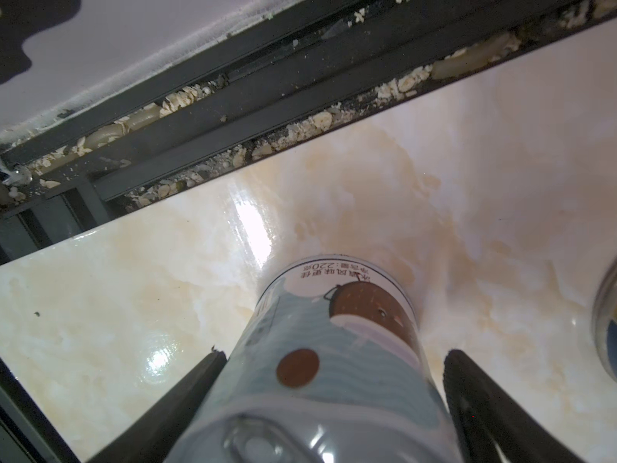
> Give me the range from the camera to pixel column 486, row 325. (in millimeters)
approximately 107 millimeters
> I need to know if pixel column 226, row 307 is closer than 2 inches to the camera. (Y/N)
N
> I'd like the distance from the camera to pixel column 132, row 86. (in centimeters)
approximately 15.0 centimeters
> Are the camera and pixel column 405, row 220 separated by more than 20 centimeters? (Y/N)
N
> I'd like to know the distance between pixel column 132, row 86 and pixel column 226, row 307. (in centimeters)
approximately 12.6 centimeters
